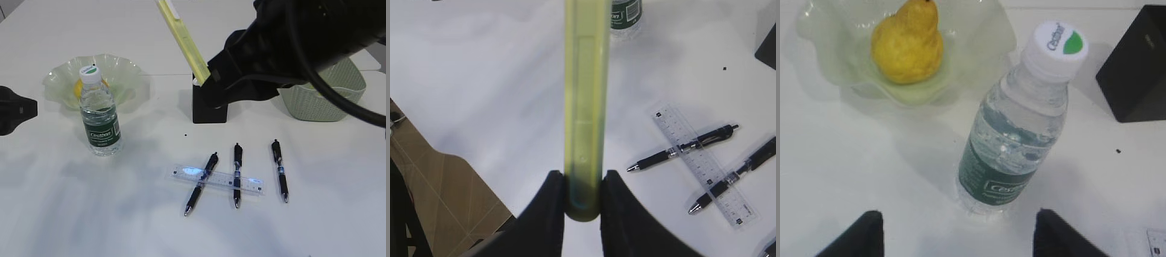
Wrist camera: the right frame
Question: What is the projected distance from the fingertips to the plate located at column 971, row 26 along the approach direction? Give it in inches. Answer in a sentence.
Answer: Counting only the direction the gripper points, the plate located at column 971, row 26 is ahead of the jaw tips by 13.7in.

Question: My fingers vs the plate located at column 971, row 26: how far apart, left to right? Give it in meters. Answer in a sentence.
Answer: I need to move sideways to line up with the plate located at column 971, row 26, and the move is 0.017m right.

